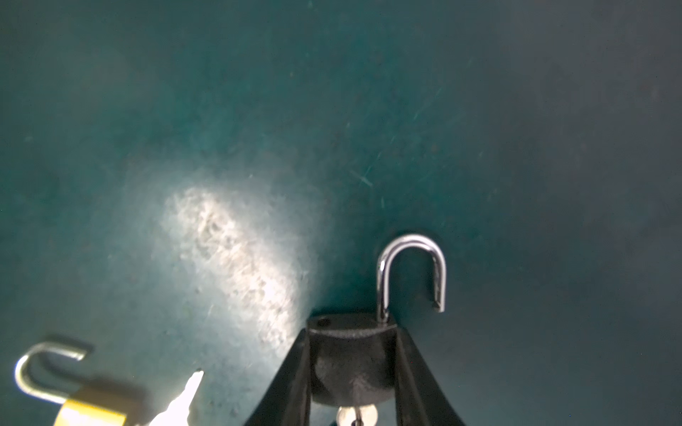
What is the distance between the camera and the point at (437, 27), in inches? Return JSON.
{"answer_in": 3.2}

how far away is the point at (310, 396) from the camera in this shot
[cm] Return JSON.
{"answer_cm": 8.8}

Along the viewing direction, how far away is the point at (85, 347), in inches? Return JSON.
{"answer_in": 3.8}

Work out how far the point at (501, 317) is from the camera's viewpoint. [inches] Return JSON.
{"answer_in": 3.8}

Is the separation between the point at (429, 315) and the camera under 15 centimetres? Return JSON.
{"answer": true}

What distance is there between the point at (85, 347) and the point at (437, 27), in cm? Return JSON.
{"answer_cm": 17.7}

